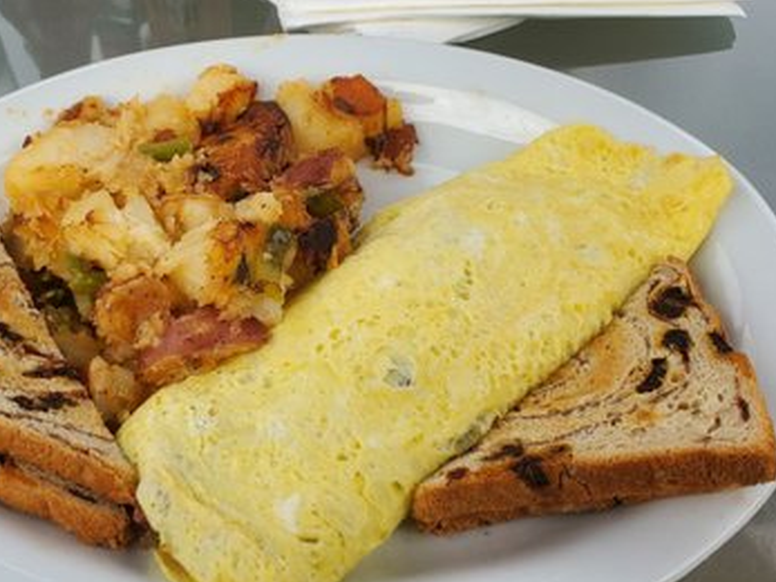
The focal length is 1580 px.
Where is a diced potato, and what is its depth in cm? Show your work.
Position in the image: (318, 121)
Edges: (278, 88), (363, 155)
Size in the image = √((363 - 278)² + (155 - 88)²) = 108 px
Actual size ≈ 3.9 cm
Depth = focal length × actual size / size in the image = 1580 × 3.9 / 108 = 57.1 cm
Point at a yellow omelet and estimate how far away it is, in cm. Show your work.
Position in the image: (401, 363)
Edges: (159, 560), (710, 157)
Size in the image = √((710 - 159)² + (560 - 157)²) = 683 px
Actual size ≈ 20.8 cm
Depth = focal length × actual size / size in the image = 1580 × 20.8 / 683 = 48.1 cm
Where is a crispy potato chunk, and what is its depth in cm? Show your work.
Position in the image: (220, 97)
Edges: (195, 117), (244, 77)
Size in the image = √((244 - 195)² + (117 - 77)²) = 63 px
Actual size ≈ 2.2 cm
Depth = focal length × actual size / size in the image = 1580 × 2.2 / 63 = 55.2 cm
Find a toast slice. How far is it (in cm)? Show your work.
Position in the image: (620, 421)
Edges: (414, 520), (750, 363)
Size in the image = √((750 - 414)² + (520 - 363)²) = 371 px
Actual size ≈ 11.0 cm
Depth = focal length × actual size / size in the image = 1580 × 11.0 / 371 = 46.8 cm
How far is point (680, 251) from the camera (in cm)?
52.3
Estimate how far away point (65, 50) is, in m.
0.694
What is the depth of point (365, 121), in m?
0.568
